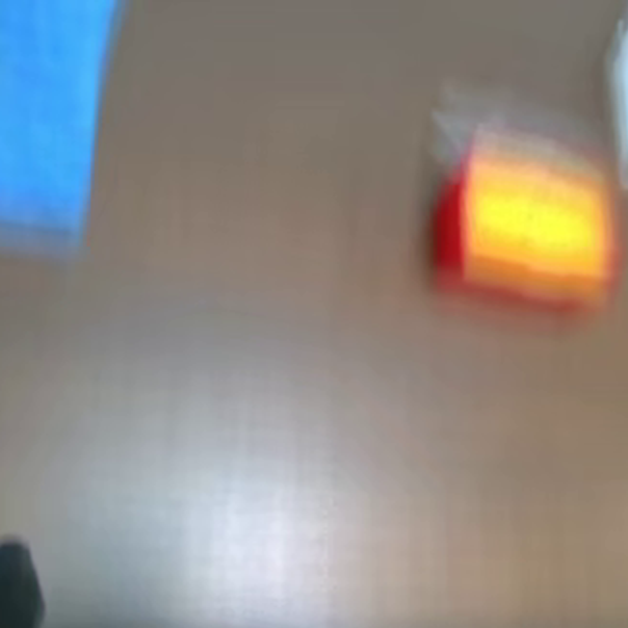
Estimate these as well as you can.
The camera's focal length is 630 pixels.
does the tip box near (524, 230) fall within 30 centimetres of gripper tips
No
